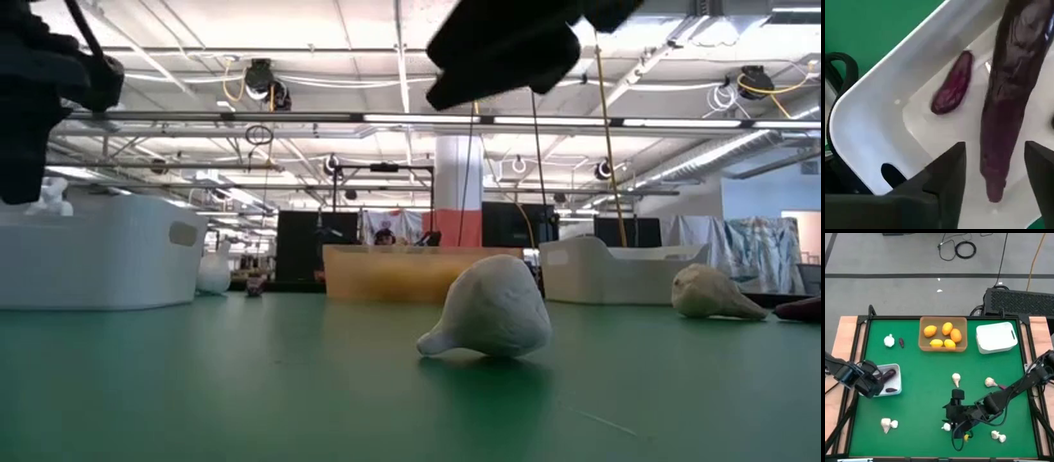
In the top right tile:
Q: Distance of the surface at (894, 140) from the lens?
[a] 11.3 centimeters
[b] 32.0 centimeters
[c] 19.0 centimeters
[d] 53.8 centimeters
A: c
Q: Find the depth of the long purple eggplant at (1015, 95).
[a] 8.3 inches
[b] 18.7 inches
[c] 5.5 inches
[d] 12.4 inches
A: c
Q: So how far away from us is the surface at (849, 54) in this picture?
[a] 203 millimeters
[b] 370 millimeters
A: a
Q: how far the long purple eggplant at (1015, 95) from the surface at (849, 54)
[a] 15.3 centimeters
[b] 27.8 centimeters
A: a
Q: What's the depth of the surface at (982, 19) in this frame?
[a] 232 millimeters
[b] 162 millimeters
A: b
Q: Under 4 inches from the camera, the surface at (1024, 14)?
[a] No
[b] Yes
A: a
